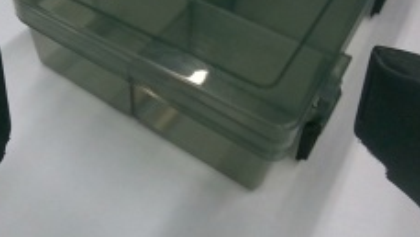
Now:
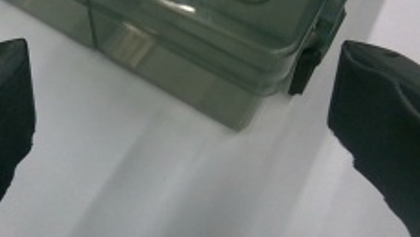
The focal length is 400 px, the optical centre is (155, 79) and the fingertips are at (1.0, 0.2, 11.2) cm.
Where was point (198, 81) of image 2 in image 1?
[218, 146]
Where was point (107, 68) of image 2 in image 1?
[140, 132]
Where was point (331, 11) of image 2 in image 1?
[327, 94]
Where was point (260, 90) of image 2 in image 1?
[270, 156]
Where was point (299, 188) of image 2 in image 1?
out of view
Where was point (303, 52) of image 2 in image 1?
[306, 125]
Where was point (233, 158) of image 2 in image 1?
[247, 213]
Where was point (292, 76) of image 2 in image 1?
[298, 144]
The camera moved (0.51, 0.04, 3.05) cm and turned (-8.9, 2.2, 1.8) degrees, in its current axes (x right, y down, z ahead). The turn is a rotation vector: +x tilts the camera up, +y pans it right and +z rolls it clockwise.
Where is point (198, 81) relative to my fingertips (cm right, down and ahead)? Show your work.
Match in image 1: (218, 146)
Lens distortion: small
Corrected for the turn = (218, 146) rotated by (8.9, -2.2, -1.8) degrees = (203, 81)
Disparity in x = 203 − 198 = 5 px, too small to triangulate
Depth by eye ≈ 13.1 cm
Right of the camera = (x − centre x) × depth ÷ focal length = (198 − 155) × 13.1 ÷ 400 = 1.4 cm
Down from the camera = (y − centre y) × depth ÷ focal length = (81 − 79) × 13.1 ÷ 400 = 0.1 cm
Offset = (right, down, depth) − fingertips = (1.4, 0.1, 13.1) − (1.0, 0.2, 11.2) = (0.4, -0.1, 1.9) cm
If I closed now, would that point be between the fingertips? no
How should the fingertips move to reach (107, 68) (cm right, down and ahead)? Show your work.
Match in image 1: (140, 132)
Lens distortion: small
Corrected for the turn = (140, 132) rotated by (8.9, -2.2, -1.8) degrees = (125, 70)
Disparity in x = 125 − 107 = 18 px
Pixels from centre = 125 − 155 = -30 px
Depth = (focal length × move right − pixels from centre × move ahead) ÷ disparity = (400 × 0.51 − (-30) × 3.05) ÷ 18 = (204 − (-91.5)) ÷ 18 = 295.5 ÷ 18 = 16.4 cm
Right of the camera = (x − centre x) × depth ÷ focal length = (107 − 155) × 16.4 ÷ 400 = -2.0 cm
Down from the camera = (y − centre y) × depth ÷ focal length = (68 − 79) × 16.4 ÷ 400 = -0.5 cm
Offset = (right, down, depth) − fingertips = (-2.0, -0.5, 16.4) − (1.0, 0.2, 11.2) = (-3.0, -0.7, 5.2) cm
If I closed now, would that point be between the fingertips? no
